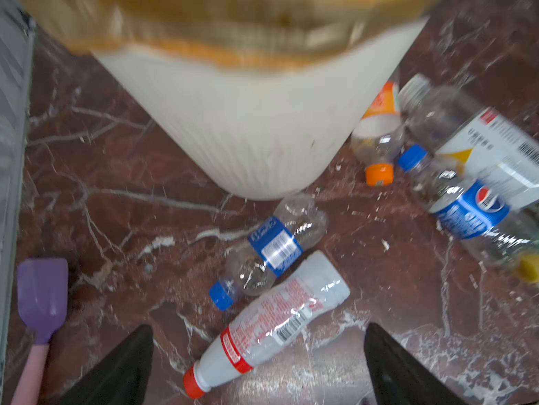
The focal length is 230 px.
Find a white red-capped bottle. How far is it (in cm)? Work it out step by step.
Location: (272, 318)
Opposite edges: (186, 392), (337, 270)
Apparent size = sqrt((337 - 186)**2 + (392 - 270)**2) = 194 px
Physical size ~ 20.4 cm
Depth = focal length * physical size / apparent size = 230 * 20.4 / 194 = 24.2 cm
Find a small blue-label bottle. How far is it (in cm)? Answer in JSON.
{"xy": [272, 247], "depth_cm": 25.3}
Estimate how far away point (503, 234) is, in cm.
24.3
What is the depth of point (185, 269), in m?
0.312
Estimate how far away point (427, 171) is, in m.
0.278
